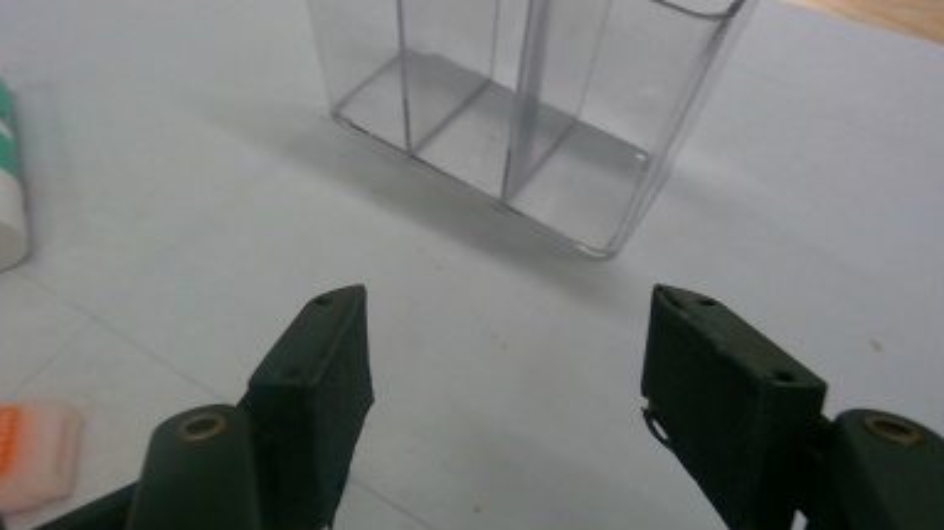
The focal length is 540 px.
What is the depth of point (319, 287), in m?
0.173
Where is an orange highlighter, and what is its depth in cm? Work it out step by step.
Pixel: (8, 444)
Endpoints: (9, 407), (9, 511)
Size in pixels = 511 − 407 = 104 px
Actual size ≈ 2.5 cm
Depth = focal length × actual size / size in pixels = 540 × 2.5 / 104 = 13.0 cm
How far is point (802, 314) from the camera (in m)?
0.174
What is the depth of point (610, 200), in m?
0.197
